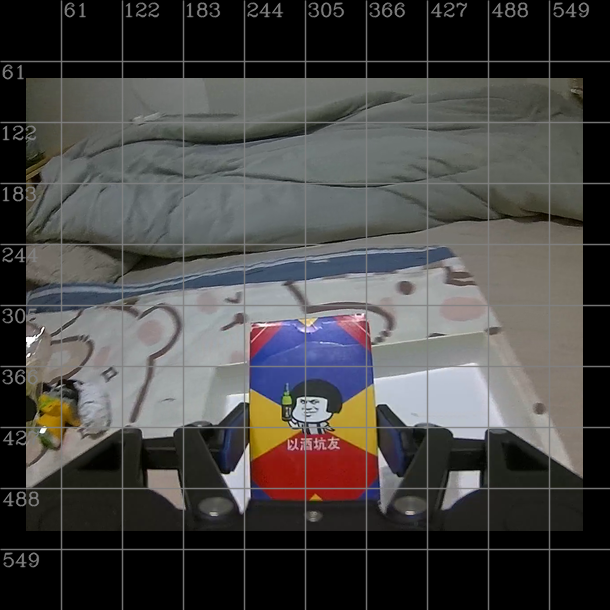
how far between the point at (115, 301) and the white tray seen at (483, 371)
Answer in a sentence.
The actual distance between the point at (115, 301) and the white tray seen at (483, 371) is close to 0.60 m.
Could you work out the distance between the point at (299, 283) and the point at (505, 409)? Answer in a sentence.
A straight line from the point at (299, 283) to the point at (505, 409) would be 0.34 m long.
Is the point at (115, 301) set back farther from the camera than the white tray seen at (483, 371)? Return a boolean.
true
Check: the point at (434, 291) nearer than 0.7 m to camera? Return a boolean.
true
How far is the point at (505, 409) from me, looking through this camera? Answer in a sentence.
The distance from the camera to the point at (505, 409) is 0.29 m.
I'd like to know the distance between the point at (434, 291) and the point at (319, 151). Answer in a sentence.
Measured in 3D, the distance from the point at (434, 291) to the point at (319, 151) is 0.42 m.
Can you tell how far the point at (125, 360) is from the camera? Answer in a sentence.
Along the camera's viewing axis, the point at (125, 360) is 0.45 m out.
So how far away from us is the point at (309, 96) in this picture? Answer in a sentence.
The point at (309, 96) lies at roughly 0.97 m from the camera.
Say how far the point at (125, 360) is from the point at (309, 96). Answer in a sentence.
Measured in 3D, the distance from the point at (125, 360) to the point at (309, 96) is 0.98 m.
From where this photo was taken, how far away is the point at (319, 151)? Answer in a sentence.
The point at (319, 151) is at a depth of 0.68 m.
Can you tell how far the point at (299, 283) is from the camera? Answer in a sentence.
The camera is separated from the point at (299, 283) by 0.51 m.
